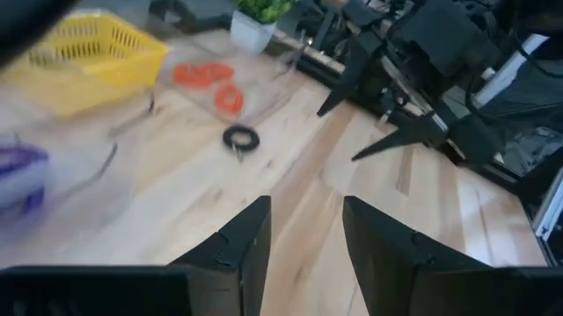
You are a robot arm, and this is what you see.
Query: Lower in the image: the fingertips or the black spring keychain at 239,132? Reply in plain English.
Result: The fingertips are lower in the image.
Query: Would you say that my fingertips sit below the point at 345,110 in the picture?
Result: Yes.
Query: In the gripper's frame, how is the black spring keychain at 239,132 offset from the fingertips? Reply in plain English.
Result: In the gripper frame, the offset from the fingertips to the black spring keychain at 239,132 is 7.2 centimetres left, 4.2 centimetres down and 28.9 centimetres forward.
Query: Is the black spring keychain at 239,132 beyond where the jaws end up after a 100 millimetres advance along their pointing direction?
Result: Yes.
